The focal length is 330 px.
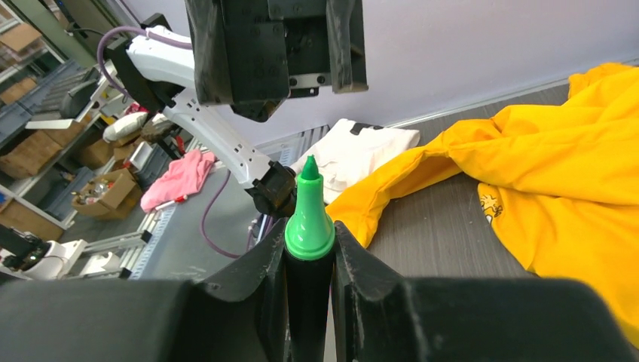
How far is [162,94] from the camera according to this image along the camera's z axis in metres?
0.485

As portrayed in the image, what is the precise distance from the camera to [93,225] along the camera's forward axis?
9.681 feet

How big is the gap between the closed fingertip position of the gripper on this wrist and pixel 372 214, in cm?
43.1

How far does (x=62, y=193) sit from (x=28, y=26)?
66.84 inches

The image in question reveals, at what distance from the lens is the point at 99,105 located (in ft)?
2.358

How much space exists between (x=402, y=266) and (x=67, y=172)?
419.9 cm

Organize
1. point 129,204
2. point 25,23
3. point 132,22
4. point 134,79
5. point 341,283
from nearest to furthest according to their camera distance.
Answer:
point 341,283 → point 134,79 → point 132,22 → point 129,204 → point 25,23

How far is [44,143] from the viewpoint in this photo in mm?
3159

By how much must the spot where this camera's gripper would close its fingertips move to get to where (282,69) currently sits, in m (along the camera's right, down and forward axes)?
(-0.018, -0.092, 0.059)

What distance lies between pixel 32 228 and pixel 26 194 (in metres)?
0.419

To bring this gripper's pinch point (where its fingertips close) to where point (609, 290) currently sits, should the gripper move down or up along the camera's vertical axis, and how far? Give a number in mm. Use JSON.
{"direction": "down", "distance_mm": 94}

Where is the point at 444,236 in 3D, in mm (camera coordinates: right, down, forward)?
(209, 83, 527)

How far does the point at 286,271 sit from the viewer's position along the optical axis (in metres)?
0.114

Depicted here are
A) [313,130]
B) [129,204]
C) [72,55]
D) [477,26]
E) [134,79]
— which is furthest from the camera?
[72,55]

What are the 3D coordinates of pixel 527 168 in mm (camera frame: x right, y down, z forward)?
(297, -23, 454)

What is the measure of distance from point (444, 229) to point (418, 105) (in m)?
0.388

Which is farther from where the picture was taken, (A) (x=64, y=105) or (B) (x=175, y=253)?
(B) (x=175, y=253)

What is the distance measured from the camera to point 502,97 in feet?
2.248

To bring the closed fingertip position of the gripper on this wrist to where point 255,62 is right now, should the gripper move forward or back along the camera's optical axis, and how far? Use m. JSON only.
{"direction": "forward", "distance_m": 0.056}

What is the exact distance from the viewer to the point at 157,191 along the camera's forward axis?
3.312 ft

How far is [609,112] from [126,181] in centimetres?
314.0

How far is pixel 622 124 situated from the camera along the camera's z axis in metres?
0.418

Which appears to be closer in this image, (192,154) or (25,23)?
(192,154)

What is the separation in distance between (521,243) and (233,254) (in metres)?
0.538

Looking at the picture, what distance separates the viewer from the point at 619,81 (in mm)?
466

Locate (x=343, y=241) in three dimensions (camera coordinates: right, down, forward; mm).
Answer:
(10, 19, 112)

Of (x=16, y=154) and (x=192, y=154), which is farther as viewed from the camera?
(x=16, y=154)
